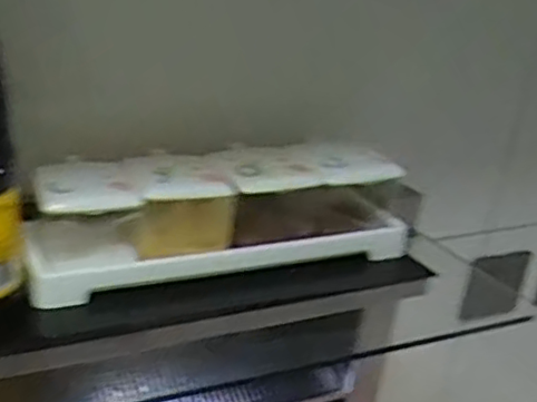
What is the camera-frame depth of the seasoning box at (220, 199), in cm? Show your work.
Edges: (25, 257), (417, 199)
Actual size across the view ≈ 31.5 cm
Apparent size = √((417 - 25)² + (257 - 199)²) = 396 px
Focal length ≈ 730 px
Distance = focal length · actual size / apparent size = 730 · 31.5 / 396 = 58.1 cm
